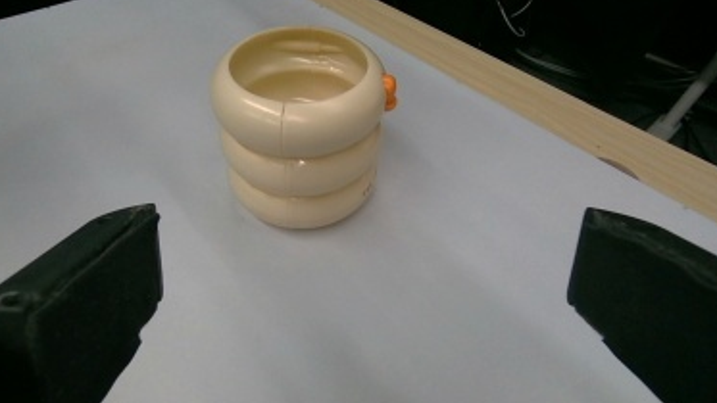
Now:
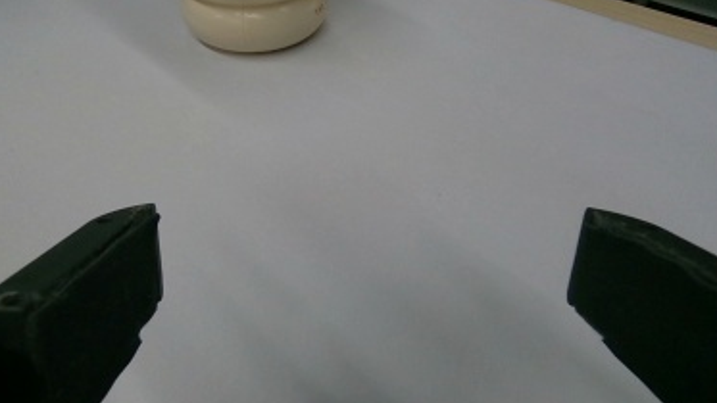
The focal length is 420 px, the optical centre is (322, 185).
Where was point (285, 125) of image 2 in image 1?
[321, 336]
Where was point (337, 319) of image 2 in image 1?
out of view
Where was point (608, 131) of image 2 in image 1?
hidden
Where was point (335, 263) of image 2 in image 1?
out of view
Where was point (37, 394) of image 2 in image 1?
on the gripper
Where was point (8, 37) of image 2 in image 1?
[67, 172]
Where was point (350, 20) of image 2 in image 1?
[399, 181]
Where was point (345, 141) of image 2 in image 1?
[379, 368]
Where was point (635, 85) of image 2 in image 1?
hidden
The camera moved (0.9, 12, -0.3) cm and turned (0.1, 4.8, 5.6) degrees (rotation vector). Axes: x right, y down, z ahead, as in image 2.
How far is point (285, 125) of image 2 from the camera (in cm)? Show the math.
In image 1: (321, 336)
Lens distortion: small
Without the rotation = (321, 336) rotated by (-0.1, -4.8, -5.6) degrees = (301, 338)
Disparity in y = 338 - 125 = 213 px
Pixels from centre = 338 - 185 = 153 px
Depth = (focal length * move down - pixels from centre * move ahead) / disparity = (420 * 12 - 153 * (-0.3)) / 213 = (5040 - (-45.9)) / 213 = 5085.9 / 213 = 23.9 cm
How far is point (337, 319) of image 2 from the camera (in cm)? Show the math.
In image 1: out of view, so can't triangulate
Estimated depth: about 16.0 cm
